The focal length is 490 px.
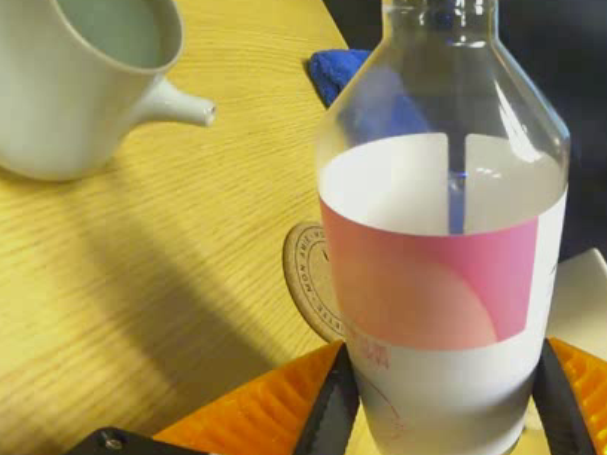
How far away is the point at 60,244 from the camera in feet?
0.540

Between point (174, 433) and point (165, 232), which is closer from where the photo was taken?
point (174, 433)

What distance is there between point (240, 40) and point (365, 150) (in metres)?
0.325

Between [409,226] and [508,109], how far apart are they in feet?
0.112

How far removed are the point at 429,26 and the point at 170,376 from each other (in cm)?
16.4

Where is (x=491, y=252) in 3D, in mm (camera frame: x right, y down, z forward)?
(37, 6, 90)

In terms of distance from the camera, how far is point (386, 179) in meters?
0.092

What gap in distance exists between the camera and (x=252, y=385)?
130 millimetres

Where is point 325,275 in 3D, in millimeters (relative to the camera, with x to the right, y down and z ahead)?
(12, 33, 282)

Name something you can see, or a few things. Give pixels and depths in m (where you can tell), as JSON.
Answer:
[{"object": "coaster", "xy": [310, 281], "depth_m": 0.268}, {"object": "clear water bottle", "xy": [442, 194]}]

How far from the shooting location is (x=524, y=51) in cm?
49.6

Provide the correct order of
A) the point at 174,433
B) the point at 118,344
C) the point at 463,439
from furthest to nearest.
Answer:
the point at 118,344, the point at 463,439, the point at 174,433

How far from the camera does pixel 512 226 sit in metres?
0.089

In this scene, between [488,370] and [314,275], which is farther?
[314,275]

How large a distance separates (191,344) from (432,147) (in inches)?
5.76

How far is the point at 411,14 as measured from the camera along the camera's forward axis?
3.47 inches

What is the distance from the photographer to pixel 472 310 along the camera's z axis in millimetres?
98

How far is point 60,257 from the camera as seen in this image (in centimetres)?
16.2
